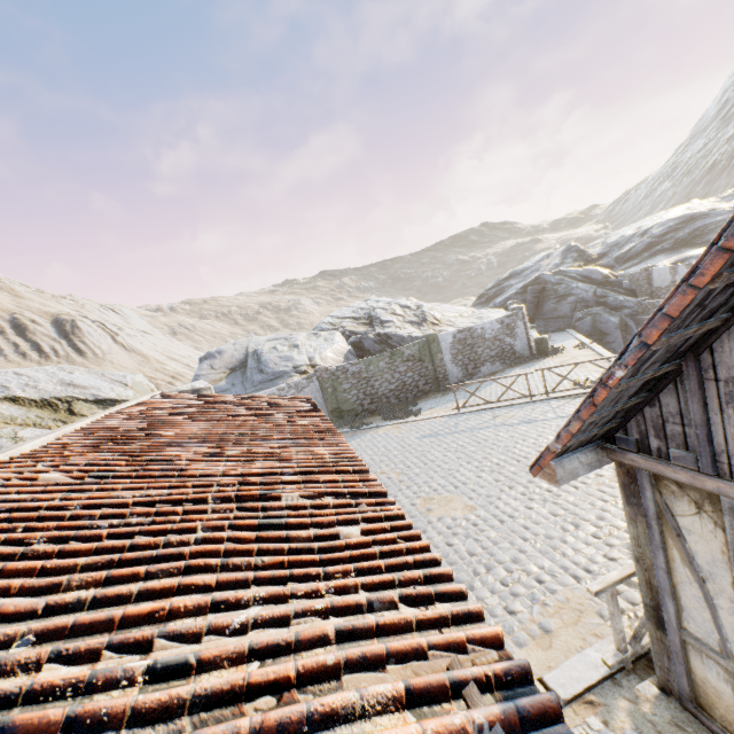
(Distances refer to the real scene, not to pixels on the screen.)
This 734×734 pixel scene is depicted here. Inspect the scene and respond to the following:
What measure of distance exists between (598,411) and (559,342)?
24.3 meters

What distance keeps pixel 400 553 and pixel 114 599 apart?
1847 mm

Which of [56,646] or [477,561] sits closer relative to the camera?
[56,646]

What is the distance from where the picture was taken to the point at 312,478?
4.15 meters

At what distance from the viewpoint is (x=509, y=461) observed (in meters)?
10.4

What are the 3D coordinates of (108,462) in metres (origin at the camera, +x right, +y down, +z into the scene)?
(-3.02, 1.12, 4.29)

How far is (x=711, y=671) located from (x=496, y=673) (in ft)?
11.6

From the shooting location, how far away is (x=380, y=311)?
29.7 metres

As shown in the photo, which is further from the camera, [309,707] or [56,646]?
[56,646]

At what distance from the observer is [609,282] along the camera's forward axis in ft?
91.6

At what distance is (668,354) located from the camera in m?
2.49

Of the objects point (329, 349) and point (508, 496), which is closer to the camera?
point (508, 496)

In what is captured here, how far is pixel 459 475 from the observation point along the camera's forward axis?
10406 millimetres

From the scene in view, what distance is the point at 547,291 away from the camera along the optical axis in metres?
29.8

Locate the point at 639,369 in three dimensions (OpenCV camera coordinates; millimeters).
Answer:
(1850, 19, 2492)

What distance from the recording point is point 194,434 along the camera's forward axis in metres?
5.91

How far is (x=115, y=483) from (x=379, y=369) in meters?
16.2

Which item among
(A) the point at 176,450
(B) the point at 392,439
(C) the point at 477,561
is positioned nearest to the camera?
(A) the point at 176,450

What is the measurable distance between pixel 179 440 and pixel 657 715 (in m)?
6.67

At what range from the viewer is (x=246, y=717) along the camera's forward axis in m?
1.50

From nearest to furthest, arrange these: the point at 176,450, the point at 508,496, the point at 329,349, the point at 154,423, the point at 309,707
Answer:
the point at 309,707, the point at 176,450, the point at 154,423, the point at 508,496, the point at 329,349

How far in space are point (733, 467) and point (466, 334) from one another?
18689mm

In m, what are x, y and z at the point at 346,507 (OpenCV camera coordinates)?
(-0.20, 1.40, 3.65)
